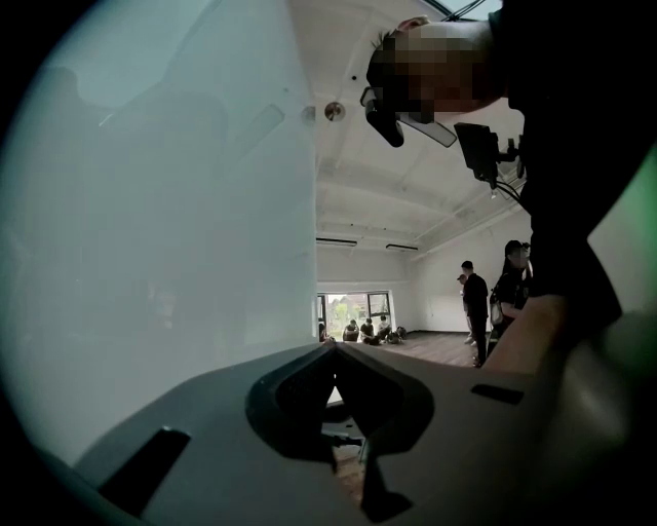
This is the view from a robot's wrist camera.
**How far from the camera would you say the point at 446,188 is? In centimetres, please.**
284.3 cm.

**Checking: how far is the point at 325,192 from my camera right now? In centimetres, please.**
293.2 cm.

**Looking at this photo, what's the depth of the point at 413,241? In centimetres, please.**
454.3 cm.

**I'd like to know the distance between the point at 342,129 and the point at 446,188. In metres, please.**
2.640 m.

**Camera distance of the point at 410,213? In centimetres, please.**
359.9 cm.

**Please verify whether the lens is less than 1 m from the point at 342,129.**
No.

